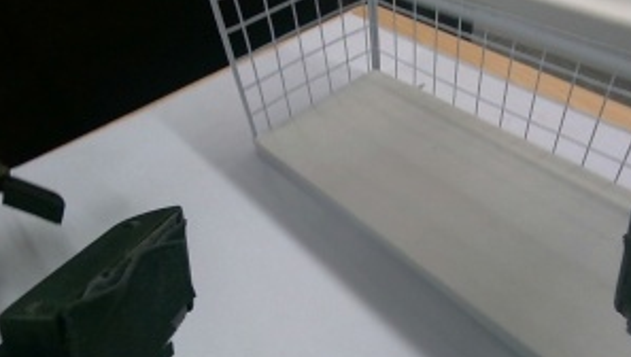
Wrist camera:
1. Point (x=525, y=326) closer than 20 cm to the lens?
no
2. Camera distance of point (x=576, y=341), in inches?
9.5
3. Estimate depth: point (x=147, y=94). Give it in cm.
129.0
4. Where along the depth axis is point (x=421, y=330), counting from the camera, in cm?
28.0
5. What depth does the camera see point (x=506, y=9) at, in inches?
6.0
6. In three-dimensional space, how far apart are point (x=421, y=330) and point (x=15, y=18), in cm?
114.1
